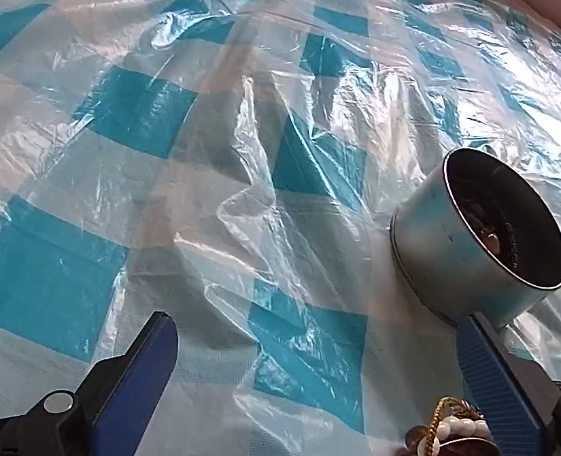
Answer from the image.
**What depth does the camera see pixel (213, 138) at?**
21.4 cm

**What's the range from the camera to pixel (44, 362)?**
11.8 cm

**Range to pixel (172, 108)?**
22.1 cm

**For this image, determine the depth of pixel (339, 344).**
17.4 cm

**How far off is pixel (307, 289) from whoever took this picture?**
18.3 cm

